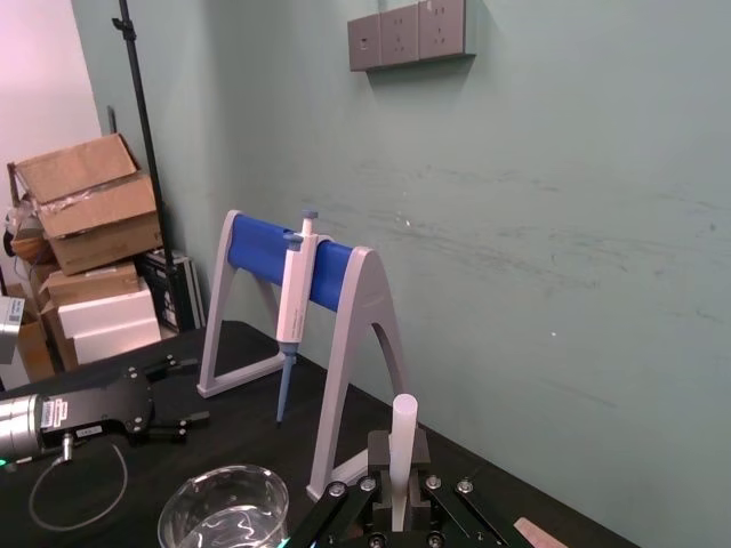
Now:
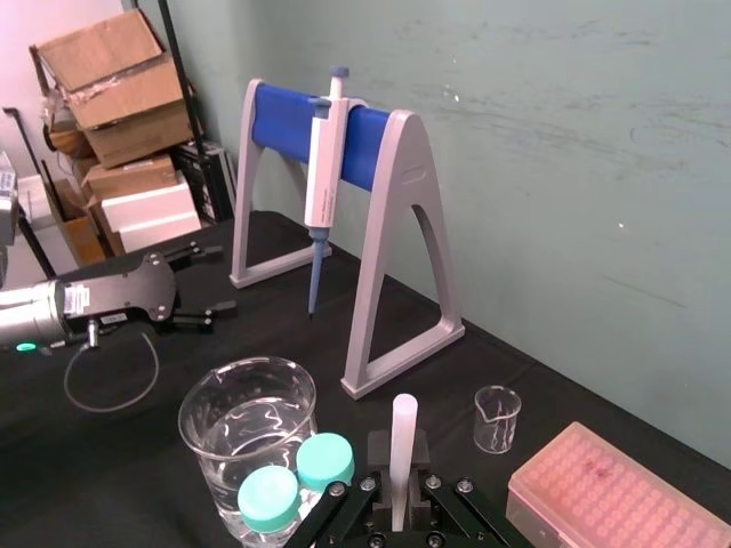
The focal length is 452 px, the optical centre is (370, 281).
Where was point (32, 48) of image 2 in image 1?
[10, 165]
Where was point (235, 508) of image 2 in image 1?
out of view
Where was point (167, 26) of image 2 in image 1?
[148, 150]
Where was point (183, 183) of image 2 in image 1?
[145, 289]
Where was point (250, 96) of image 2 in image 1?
[228, 224]
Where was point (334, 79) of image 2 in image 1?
[305, 220]
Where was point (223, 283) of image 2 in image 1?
[190, 393]
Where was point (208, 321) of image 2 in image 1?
[182, 431]
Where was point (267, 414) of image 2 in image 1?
[240, 524]
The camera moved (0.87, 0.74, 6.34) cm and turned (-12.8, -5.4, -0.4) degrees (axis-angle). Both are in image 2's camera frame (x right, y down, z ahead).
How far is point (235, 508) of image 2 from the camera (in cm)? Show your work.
Same point in image 1: out of view, so can't triangulate
Depth by eye ≈ 30.0 cm
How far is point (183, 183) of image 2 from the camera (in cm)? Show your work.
Same point in image 1: (145, 289)
Lens distortion: small
Without the rotation = (145, 289) rotated by (12.8, 5.4, 0.4) degrees = (192, 187)
Parallax in x = 192 − 183 = 9 px, too small to triangulate
Depth by eye ≈ 168.1 cm
